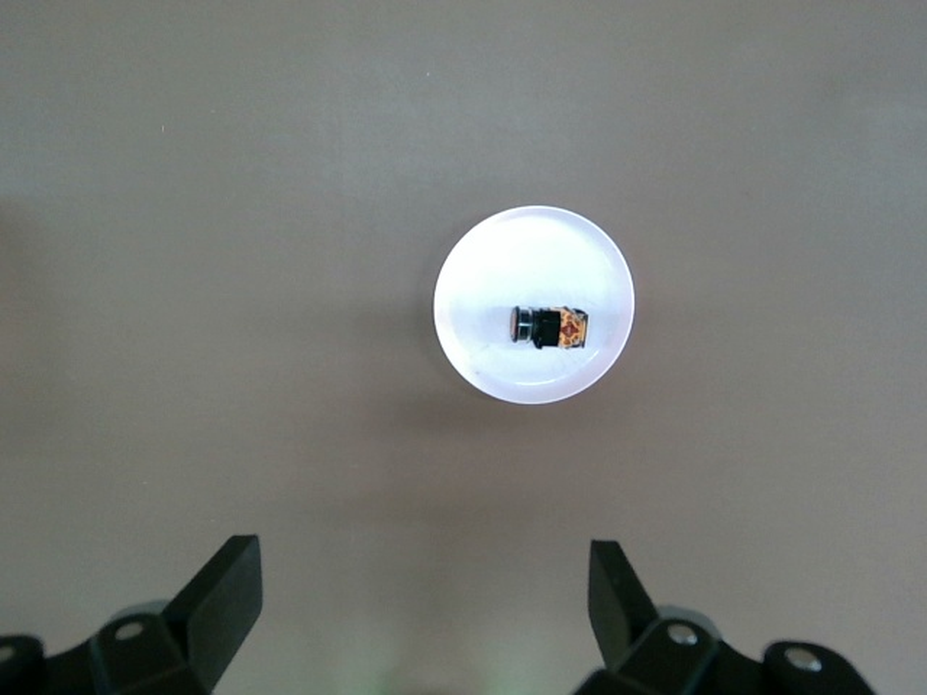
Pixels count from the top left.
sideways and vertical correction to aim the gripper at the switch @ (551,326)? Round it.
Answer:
Right 4 inches, up 2 inches.
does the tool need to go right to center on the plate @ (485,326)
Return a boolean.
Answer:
True
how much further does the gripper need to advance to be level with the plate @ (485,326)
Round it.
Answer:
Approximately 15 inches.
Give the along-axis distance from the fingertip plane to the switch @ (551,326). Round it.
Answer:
Approximately 14 inches.
